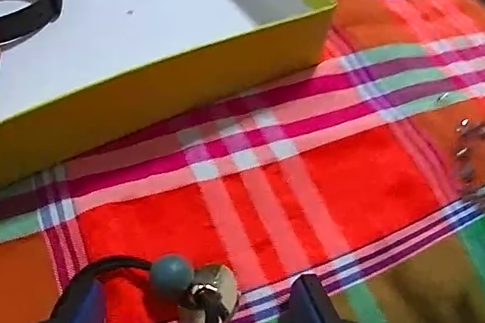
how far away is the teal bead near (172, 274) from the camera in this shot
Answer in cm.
11.9 cm
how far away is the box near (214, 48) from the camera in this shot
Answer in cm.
14.1 cm
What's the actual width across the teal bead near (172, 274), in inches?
0.5 in
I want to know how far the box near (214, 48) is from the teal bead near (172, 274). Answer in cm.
7.7 cm
